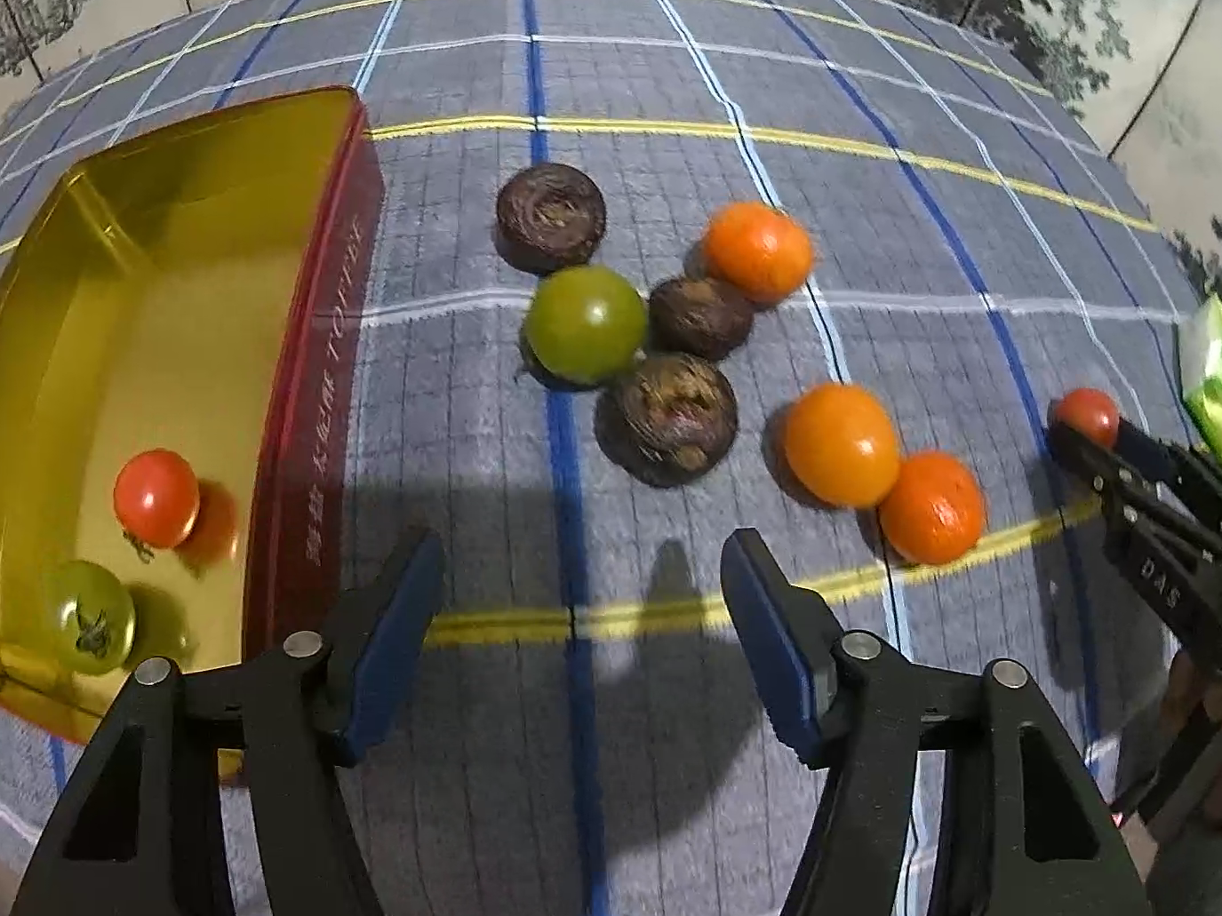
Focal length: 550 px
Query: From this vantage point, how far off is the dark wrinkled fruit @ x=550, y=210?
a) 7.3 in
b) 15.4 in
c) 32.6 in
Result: a)
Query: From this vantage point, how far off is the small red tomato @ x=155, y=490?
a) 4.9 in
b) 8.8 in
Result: a)
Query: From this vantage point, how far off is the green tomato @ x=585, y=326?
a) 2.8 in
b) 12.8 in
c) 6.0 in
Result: c)
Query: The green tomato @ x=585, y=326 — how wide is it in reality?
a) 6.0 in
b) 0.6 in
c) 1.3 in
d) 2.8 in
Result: c)
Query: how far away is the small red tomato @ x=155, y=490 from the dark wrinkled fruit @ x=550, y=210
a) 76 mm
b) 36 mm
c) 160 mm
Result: c)
